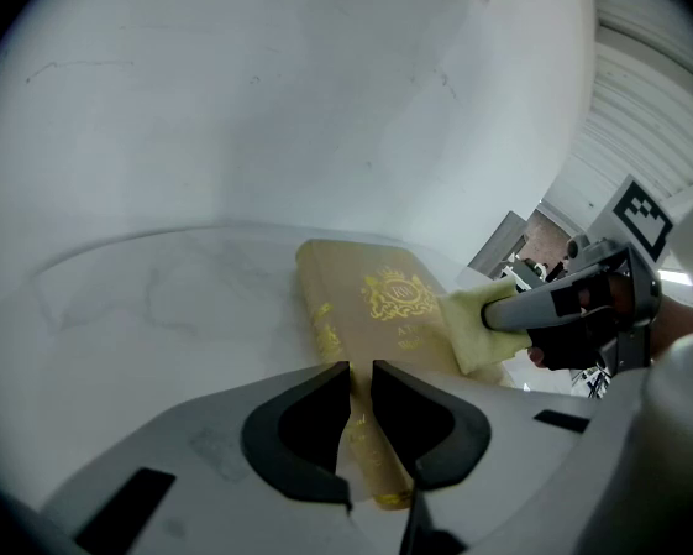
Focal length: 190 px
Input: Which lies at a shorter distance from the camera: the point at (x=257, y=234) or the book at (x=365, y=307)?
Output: The book at (x=365, y=307).
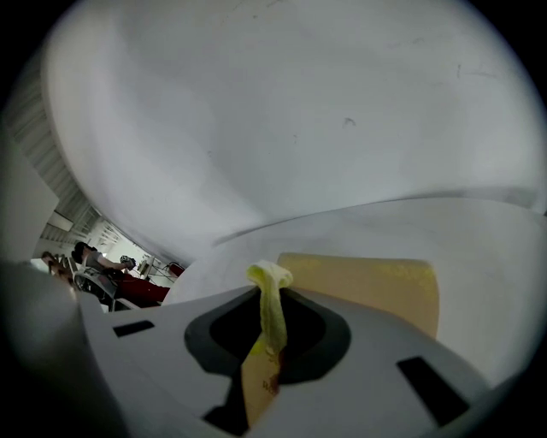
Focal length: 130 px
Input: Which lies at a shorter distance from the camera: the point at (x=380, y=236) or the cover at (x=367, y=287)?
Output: The cover at (x=367, y=287).
